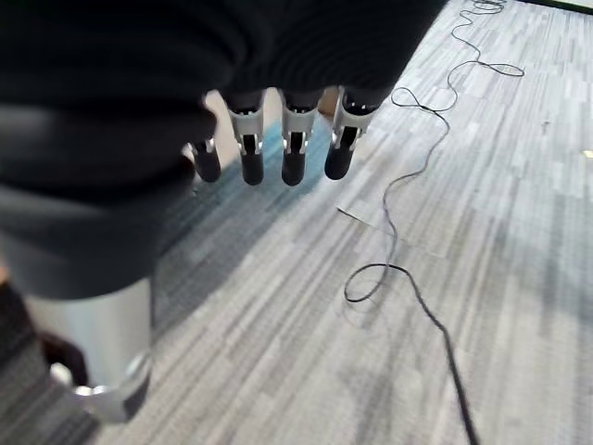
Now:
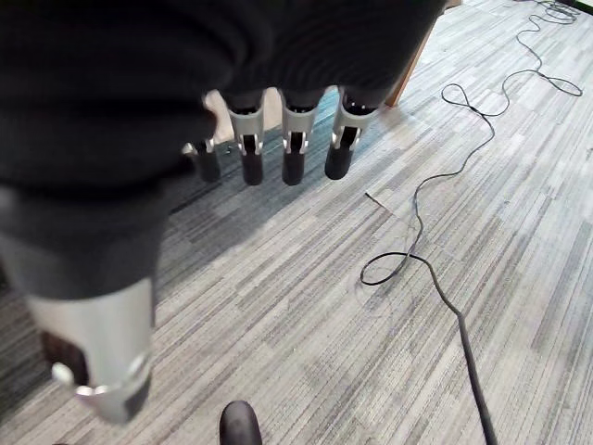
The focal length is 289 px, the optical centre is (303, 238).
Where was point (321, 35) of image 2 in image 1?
on the gripper
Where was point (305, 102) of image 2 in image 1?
on the gripper
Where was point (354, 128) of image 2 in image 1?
on the gripper
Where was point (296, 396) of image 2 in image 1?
out of view
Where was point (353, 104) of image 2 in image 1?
on the gripper
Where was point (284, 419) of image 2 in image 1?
out of view
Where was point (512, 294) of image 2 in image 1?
on the gripper
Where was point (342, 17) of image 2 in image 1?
on the gripper
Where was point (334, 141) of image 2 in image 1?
on the gripper
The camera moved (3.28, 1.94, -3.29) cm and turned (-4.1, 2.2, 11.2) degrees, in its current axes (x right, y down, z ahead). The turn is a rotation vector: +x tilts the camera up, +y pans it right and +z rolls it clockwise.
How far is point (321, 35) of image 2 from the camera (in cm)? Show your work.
Same point in image 1: it moves with the camera, so can't triangulate
Depth: about 6.4 cm
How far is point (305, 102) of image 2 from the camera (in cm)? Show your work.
Same point in image 1: it moves with the camera, so can't triangulate
Depth: about 13.4 cm
